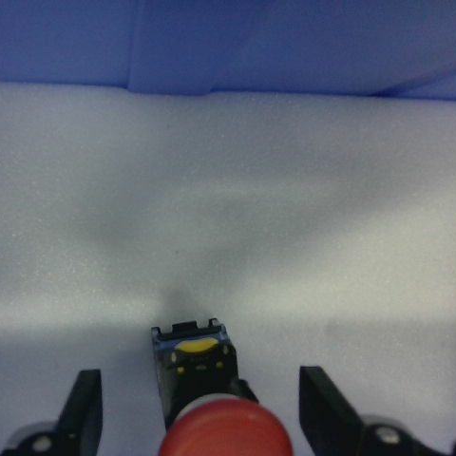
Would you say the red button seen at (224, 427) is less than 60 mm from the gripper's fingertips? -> Yes.
